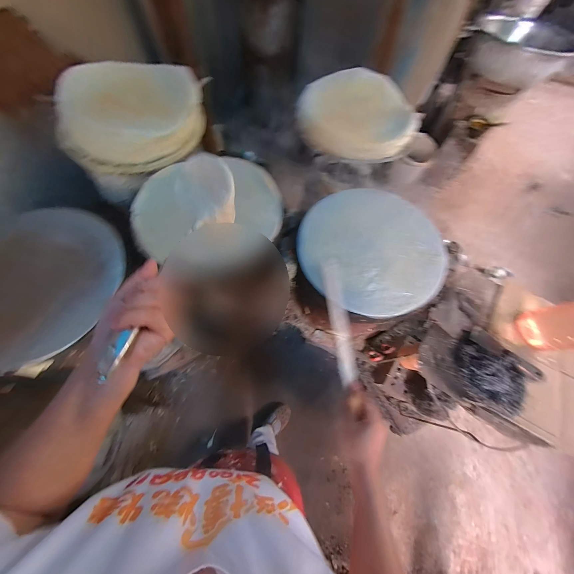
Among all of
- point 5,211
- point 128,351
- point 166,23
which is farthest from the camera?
point 166,23

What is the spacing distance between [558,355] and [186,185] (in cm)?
104.2

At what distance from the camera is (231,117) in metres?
1.647

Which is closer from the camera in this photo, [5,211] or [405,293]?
[405,293]

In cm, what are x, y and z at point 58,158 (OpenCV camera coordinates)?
(-86.4, -48.5, 91.3)

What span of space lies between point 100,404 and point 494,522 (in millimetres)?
1726

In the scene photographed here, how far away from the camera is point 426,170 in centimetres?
169.4

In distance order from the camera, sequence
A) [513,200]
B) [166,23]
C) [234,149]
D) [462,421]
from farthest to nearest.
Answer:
[513,200]
[234,149]
[462,421]
[166,23]

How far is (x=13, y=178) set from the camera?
0.849m

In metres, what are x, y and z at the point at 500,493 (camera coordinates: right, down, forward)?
(1.012, 0.982, 1.143)

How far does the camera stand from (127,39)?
1185 millimetres

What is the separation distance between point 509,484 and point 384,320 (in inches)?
52.87

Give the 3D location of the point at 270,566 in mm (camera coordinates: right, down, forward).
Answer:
(-14, 232, 199)

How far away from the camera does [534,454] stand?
3.877ft

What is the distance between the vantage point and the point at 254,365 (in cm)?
134.9

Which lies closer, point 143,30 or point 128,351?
point 128,351

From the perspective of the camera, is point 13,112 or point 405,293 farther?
point 13,112

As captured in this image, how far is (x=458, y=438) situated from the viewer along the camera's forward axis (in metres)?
1.218

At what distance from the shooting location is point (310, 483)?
1.167m

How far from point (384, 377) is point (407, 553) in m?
0.815

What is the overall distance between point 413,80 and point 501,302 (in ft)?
4.359

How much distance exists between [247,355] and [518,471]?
1.445 m

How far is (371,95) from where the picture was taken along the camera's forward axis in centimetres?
81.8
